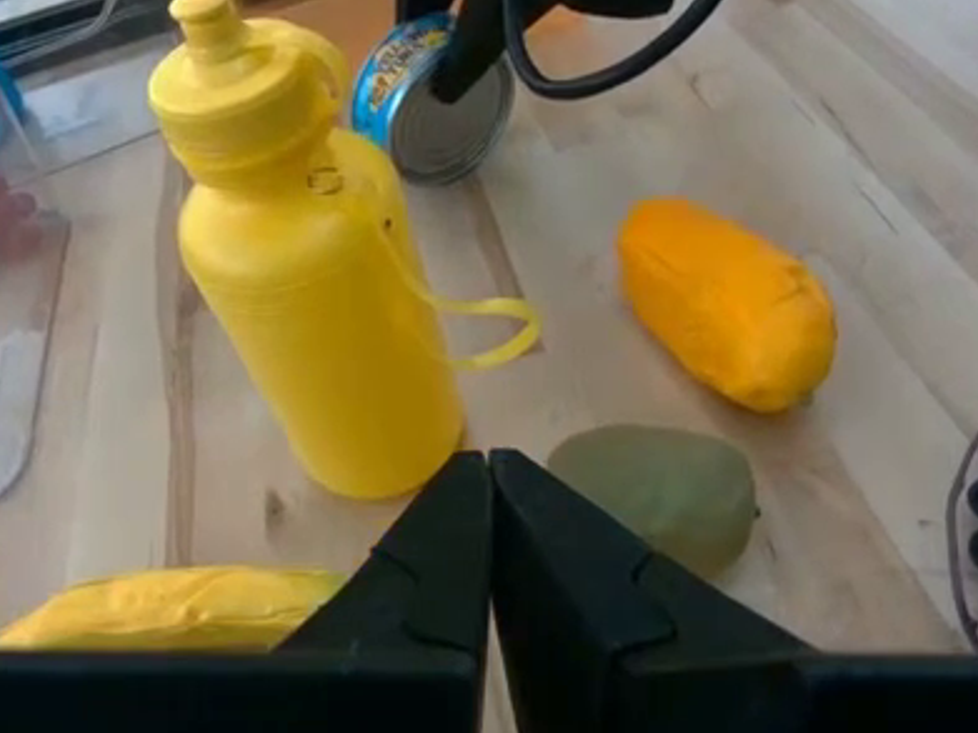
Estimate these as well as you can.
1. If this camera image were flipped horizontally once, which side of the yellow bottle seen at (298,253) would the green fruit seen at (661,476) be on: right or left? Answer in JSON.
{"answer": "left"}
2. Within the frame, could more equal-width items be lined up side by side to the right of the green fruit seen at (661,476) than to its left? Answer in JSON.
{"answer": "no"}
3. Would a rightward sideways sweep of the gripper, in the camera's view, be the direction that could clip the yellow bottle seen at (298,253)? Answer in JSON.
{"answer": "no"}
